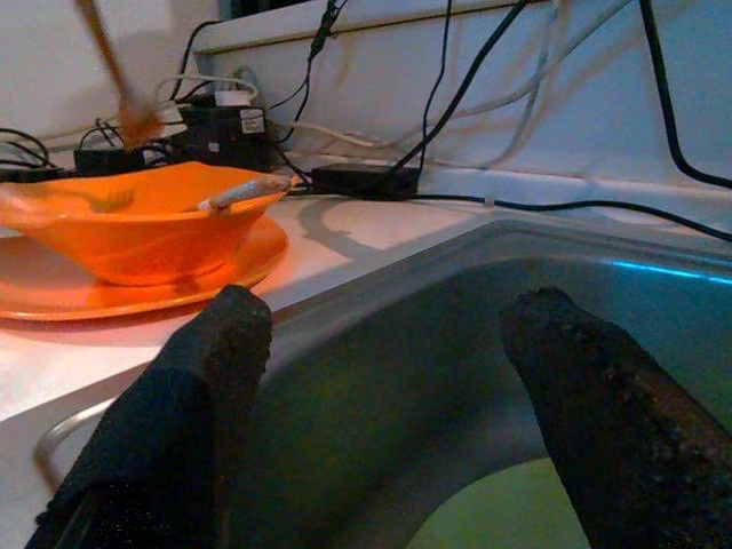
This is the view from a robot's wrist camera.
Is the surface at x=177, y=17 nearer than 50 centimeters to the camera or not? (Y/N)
N.

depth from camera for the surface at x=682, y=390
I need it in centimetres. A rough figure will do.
Roughly 6 centimeters.

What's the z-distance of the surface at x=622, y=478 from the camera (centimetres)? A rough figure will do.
Roughly 6 centimeters.

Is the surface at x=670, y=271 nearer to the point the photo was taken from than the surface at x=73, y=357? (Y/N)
N.

